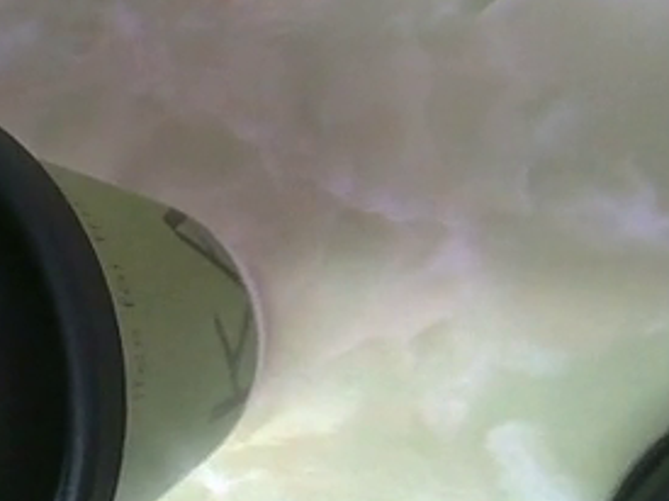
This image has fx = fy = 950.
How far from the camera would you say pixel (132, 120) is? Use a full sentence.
The distance from the camera to pixel (132, 120) comes out to 0.232 m.
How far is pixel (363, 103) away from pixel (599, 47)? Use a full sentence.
Pixel (363, 103) and pixel (599, 47) are 0.049 m apart.
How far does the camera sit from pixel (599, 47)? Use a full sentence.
From the lens, pixel (599, 47) is about 0.205 m away.
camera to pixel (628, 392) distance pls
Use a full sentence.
From the viewpoint of this photo, pixel (628, 392) is 0.203 m away.
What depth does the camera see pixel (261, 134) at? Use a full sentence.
The distance from the camera to pixel (261, 134) is 0.223 m.
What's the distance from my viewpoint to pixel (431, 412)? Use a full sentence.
Pixel (431, 412) appears at a camera distance of 0.213 m.
